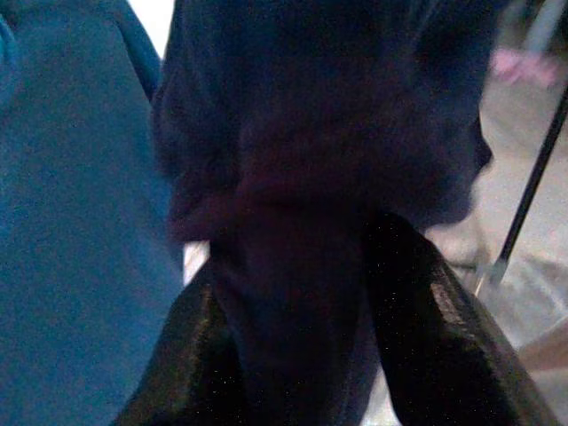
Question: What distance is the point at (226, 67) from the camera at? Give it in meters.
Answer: 0.071 meters

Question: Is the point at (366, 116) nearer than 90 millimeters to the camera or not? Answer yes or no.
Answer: Yes

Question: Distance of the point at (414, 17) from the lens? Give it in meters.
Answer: 0.068 meters

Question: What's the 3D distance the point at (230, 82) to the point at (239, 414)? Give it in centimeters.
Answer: 6.2 centimeters

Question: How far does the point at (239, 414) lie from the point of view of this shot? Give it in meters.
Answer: 0.062 meters

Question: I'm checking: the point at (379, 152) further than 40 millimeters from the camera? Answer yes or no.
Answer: Yes

